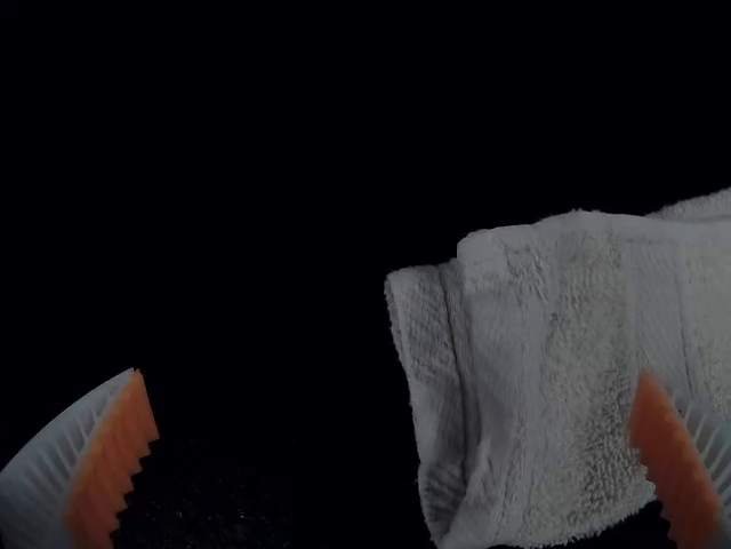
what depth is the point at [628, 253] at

around 18.6cm

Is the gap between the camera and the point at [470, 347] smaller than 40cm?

yes

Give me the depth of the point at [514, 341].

around 17.8cm

